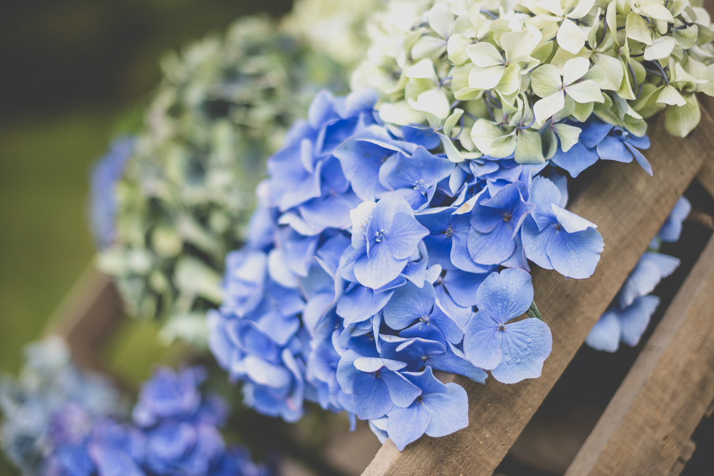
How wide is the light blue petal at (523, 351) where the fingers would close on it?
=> A gripper closing on the light blue petal at (523, 351) needs an opening of about 2.7 centimeters.
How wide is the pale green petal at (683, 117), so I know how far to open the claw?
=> The pale green petal at (683, 117) measures 1.8 centimeters across.
